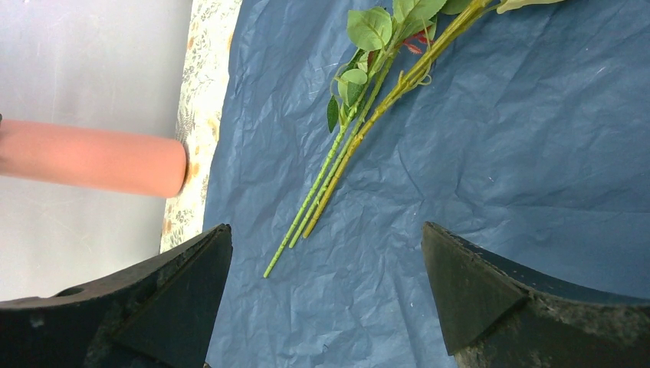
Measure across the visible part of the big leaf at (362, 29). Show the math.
True span: about 3.3 cm
Endpoints: (347, 32), (391, 26)
Span in pixels = sqrt((391 - 347)^2 + (32 - 26)^2) = 44 px
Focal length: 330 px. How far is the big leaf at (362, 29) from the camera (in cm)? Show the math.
Depth = focal length * true span / span in pixels = 330 * 3.3 / 44 = 24.8 cm
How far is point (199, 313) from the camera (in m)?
0.111
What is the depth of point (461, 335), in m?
0.105
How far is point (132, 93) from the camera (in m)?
0.751
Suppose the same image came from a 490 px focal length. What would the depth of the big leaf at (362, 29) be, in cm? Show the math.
Depth = focal length * true span / span in pixels = 490 * 3.3 / 44 = 36.8 cm
